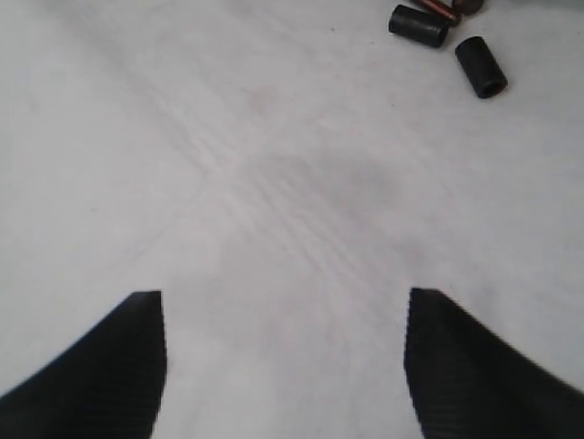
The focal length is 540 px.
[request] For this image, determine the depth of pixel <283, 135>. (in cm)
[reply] 33.8 cm
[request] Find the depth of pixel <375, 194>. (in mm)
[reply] 312 mm
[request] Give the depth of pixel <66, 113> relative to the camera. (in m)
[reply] 0.382 m
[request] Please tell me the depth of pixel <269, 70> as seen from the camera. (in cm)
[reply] 35.8 cm
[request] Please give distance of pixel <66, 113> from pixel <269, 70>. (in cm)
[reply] 15.0 cm
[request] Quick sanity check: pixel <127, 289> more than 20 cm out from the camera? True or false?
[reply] true
